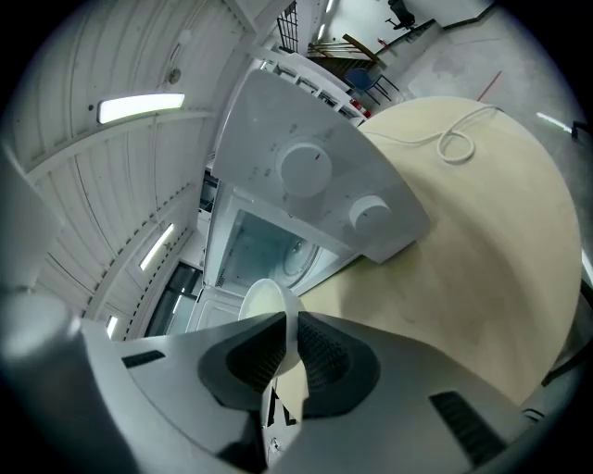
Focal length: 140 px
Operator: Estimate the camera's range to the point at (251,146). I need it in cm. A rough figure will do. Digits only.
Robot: 9
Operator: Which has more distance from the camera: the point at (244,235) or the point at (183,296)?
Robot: point at (183,296)
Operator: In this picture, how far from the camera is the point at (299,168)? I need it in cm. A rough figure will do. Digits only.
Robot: 9
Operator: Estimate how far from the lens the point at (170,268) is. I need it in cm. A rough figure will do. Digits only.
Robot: 338
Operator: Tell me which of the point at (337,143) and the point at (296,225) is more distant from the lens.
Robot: point at (296,225)
